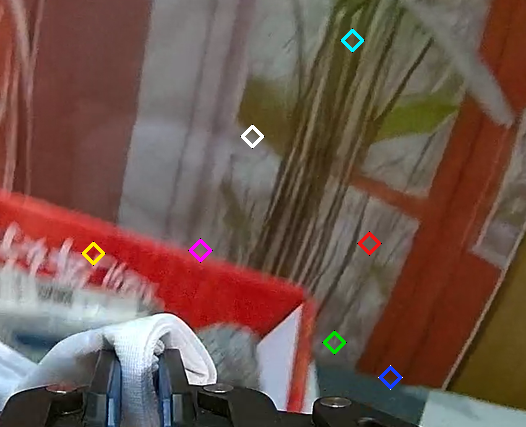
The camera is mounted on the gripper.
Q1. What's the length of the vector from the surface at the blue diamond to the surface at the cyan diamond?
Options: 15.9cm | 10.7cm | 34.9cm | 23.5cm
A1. 34.9cm

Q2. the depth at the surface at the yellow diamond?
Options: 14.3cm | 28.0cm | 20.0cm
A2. 28.0cm

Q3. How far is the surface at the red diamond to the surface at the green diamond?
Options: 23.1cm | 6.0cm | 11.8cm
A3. 11.8cm

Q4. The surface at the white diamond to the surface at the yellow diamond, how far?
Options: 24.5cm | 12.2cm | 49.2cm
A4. 24.5cm

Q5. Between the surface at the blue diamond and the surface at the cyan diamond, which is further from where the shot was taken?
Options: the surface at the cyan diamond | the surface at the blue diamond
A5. the surface at the blue diamond

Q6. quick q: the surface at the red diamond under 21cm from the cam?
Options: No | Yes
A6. No

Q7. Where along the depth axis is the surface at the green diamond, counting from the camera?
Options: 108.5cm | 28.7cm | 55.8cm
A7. 55.8cm

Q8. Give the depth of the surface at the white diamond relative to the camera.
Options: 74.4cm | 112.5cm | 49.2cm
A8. 49.2cm

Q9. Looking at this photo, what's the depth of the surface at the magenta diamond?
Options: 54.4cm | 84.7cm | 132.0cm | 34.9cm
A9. 54.4cm

